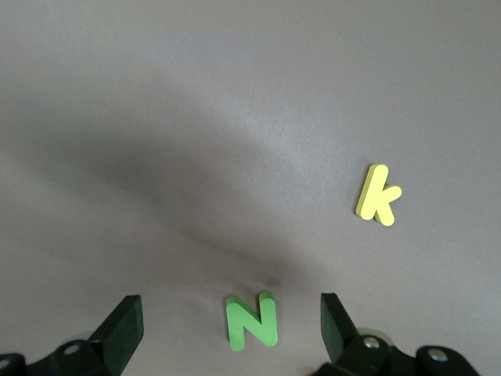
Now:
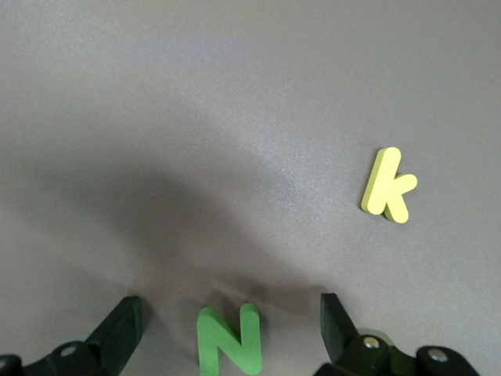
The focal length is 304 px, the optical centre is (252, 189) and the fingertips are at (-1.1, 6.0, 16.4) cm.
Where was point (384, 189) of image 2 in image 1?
[374, 199]
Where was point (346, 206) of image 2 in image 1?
[343, 212]
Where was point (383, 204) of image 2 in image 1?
[373, 211]
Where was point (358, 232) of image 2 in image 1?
[353, 232]
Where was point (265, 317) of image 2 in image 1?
[279, 301]
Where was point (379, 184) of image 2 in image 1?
[370, 195]
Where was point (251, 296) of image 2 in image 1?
[267, 286]
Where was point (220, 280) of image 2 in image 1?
[241, 274]
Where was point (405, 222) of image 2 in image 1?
[392, 224]
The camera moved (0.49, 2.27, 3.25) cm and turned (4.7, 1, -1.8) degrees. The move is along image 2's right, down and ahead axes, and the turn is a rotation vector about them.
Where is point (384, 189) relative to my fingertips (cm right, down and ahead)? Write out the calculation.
Same point in image 1: (374, 199)
Lens distortion: small
With the camera's turn undone = (374, 199) rotated by (-4.7, -1, 1.8) degrees = (368, 228)
Disparity in y = 228 - 189 = 39 px
Pixels from centre = 228 - 189 = 39 px
Depth = (focal length * move down - pixels from centre * move ahead) / disparity = (304 * 2.27 - 39 * 3.25) / 39 = (690.08 - 126.75) / 39 = 563.33 / 39 = 14.4 cm
Right of the camera = (x - centre x) * depth / focal length = (384 - 252) * 14.4 / 304 = 6.3 cm
Down from the camera = (y - centre y) * depth / focal length = (189 - 189) * 14.4 / 304 = 0.0 cm
From the fingertips = (right, down, depth) - fingertips = (6.3, 0.0, 14.4) - (-1.1, 6.0, 16.4) = (7.4, -6.0, -2.0) cm
If I closed now, would that point be between the fingertips? no
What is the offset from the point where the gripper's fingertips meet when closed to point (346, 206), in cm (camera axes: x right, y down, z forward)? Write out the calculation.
Same point in image 1: (343, 212)
Lens distortion: small
With the camera's turn undone = (343, 212) rotated by (-4.7, -1, 1.8) degrees = (337, 240)
Disparity in y = 240 - 206 = 34 px
Pixels from centre = 240 - 189 = 51 px
Depth = (focal length * move down - pixels from centre * move ahead) / disparity = (304 * 2.27 - 51 * 3.25) / 34 = (690.08 - 165.75) / 34 = 524.33 / 34 = 15.4 cm
Right of the camera = (x - centre x) * depth / focal length = (346 - 252) * 15.4 / 304 = 4.8 cm
Down from the camera = (y - centre y) * depth / focal length = (206 - 189) * 15.4 / 304 = 0.9 cm
From the fingertips = (right, down, depth) - fingertips = (4.8, 0.9, 15.4) - (-1.1, 6.0, 16.4) = (5.9, -5.1, -1.0) cm
If I closed now, would that point be between the fingertips? no
